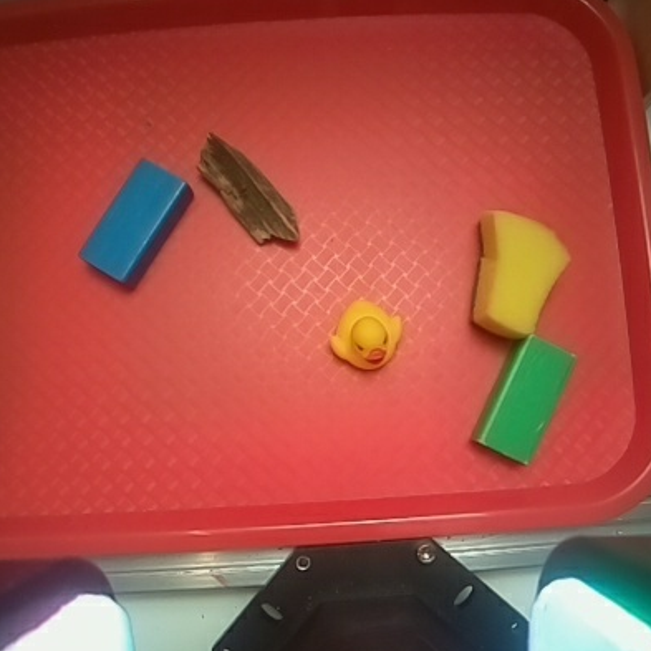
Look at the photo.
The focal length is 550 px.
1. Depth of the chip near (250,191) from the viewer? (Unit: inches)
11.2 inches.
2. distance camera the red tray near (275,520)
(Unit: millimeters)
268 millimeters.
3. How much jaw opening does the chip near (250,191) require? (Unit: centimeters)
2.6 centimeters.
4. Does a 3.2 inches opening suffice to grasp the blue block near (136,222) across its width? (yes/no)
Yes.
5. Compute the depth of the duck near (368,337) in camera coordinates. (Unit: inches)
10.7 inches.
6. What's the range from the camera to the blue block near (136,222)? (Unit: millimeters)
278 millimeters.
